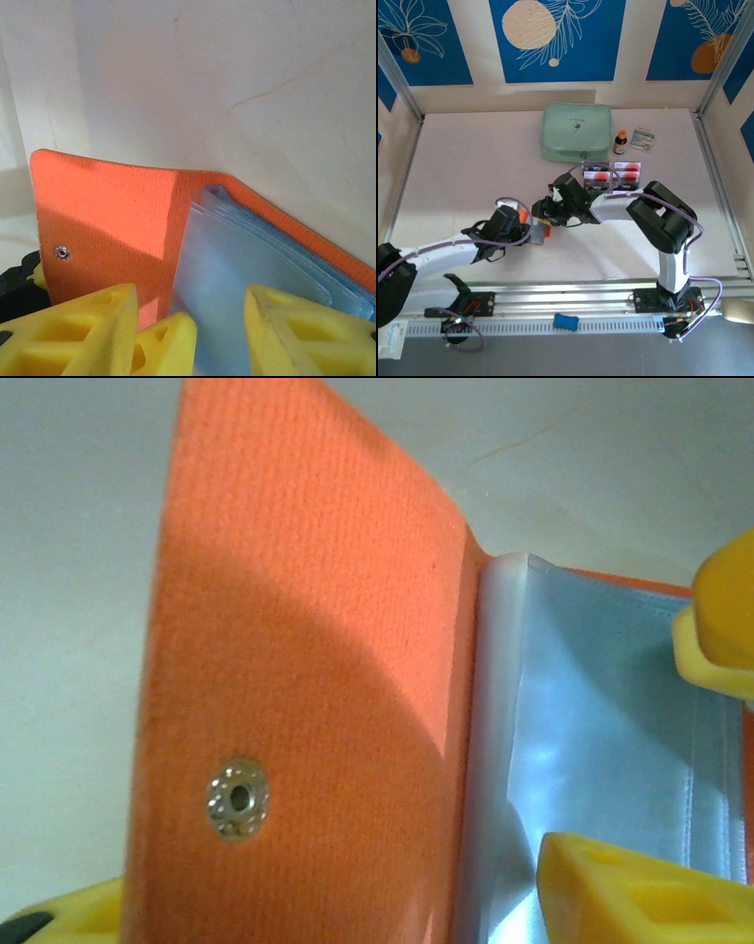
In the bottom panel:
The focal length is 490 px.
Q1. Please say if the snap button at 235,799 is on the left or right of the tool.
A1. left

